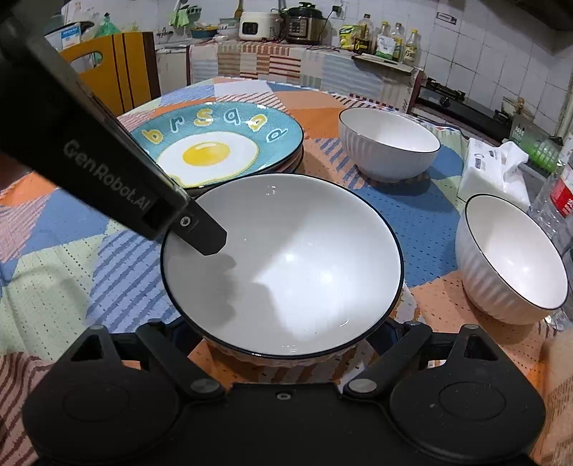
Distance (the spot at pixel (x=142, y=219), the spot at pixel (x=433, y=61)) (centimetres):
171.1
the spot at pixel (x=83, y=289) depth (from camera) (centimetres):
17.4
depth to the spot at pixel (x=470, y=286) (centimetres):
15.8
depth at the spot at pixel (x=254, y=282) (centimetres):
15.8
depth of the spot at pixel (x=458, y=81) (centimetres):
106.4
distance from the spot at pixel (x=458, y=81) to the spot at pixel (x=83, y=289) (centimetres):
177.8
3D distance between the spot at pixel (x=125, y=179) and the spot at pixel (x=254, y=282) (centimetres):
10.1
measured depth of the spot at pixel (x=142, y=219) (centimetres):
8.6
